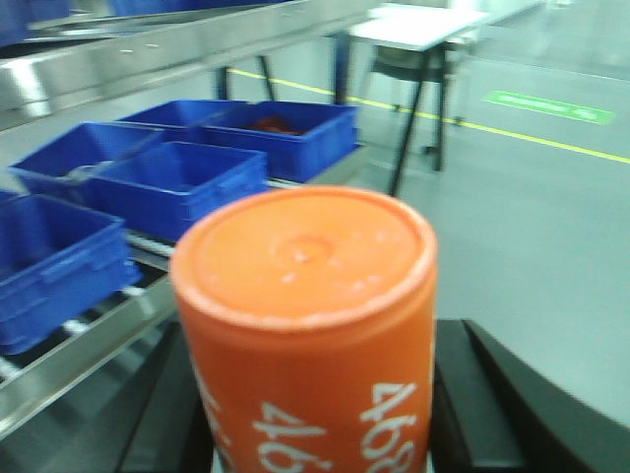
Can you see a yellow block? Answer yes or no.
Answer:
no
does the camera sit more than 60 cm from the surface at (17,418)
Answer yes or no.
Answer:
yes
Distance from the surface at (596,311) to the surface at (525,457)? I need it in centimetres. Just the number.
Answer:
237.3
